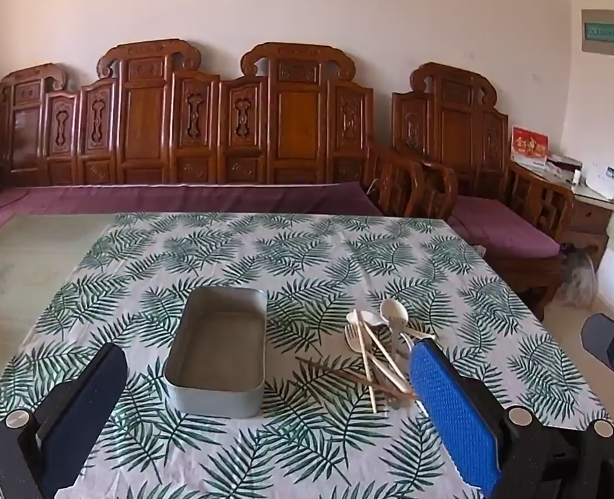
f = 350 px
the depth at the utensils at column 386, row 371? In cm, please. Spell it out.
forty-seven centimetres
Which is more close to camera, the surface at column 394, row 449 or the tin at column 219, row 353?
the surface at column 394, row 449
Estimate the distance between the camera and the surface at column 76, row 54. In cm, please. Spell it out.
one hundred twenty-four centimetres
Q: distance between the tin at column 219, row 353 and the utensils at column 386, row 371? In cm, please. Spell it out.
twenty-four centimetres
What is the distance between the surface at column 394, row 449 and the surface at column 76, row 54, measured point to point? In cm, please. Spell it out.
one hundred ninety-three centimetres
What's the camera depth reading for the surface at column 482, row 110? In cm, please. Spell it out.
one hundred fifty-five centimetres
How much distance separates the camera from the surface at column 28, row 164? In cm, please. Spell it out.
one hundred thirty-three centimetres
